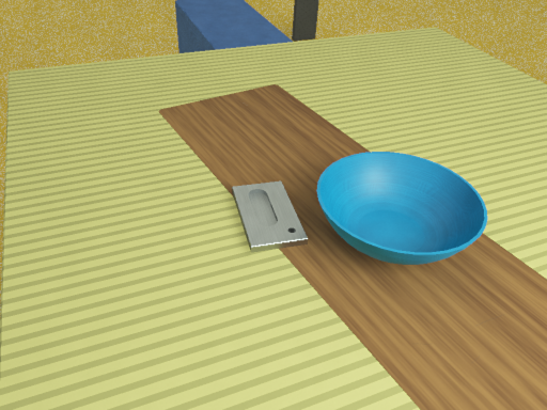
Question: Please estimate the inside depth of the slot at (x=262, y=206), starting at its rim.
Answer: roughly 0.5cm

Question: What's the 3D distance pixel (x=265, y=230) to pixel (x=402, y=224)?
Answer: roughly 14.7cm

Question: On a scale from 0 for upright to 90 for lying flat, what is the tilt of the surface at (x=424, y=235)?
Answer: roughly 85 deg

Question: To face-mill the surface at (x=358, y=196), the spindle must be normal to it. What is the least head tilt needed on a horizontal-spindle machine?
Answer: roughly 50 deg

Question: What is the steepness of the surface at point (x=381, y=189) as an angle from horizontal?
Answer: roughly 43 deg

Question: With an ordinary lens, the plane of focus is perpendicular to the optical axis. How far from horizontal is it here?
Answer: roughly 52 deg

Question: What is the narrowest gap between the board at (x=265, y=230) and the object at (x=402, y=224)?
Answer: roughly 2.8cm

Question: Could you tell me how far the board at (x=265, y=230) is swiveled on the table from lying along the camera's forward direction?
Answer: roughly 17 deg

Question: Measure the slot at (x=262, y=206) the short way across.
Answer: roughly 2.1cm

